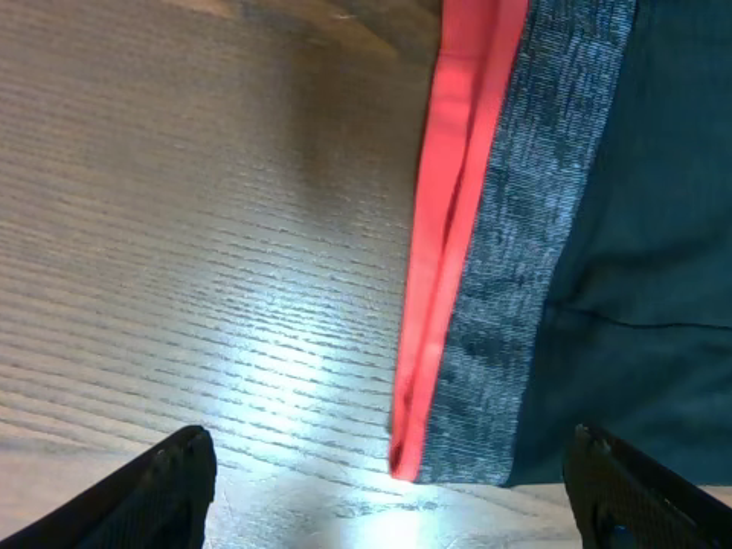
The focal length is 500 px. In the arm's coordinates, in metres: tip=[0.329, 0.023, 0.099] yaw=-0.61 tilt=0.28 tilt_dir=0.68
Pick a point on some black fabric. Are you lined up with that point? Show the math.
Black fabric: at (705, 351)
Where the gripper would land: (370, 306)
Offset right in the picture ≈ 0.148 m
Offset up in the picture ≈ -0.022 m
Picture right, in the arm's axes = (cos(yaw), sin(yaw)) = (cos(-0.61), sin(-0.61)) = (0.820, -0.573)
Picture up, in the arm's axes = (-sin(yaw), cos(yaw)) = (0.573, 0.820)
Move = offset right × picture right + offset up × picture up = 0.148 × (0.820, -0.573) + (-0.022) × (0.573, 0.820) = (0.109, -0.103) m
New position = tip + move = (0.329, 0.023) + (0.109, -0.103) = (0.438, -0.080) m
Length of the move = √(0.109² + (-0.103)²) = 0.150 m
Lined up (within 0.02 m)? 0.150 ≥ 0.02, so no
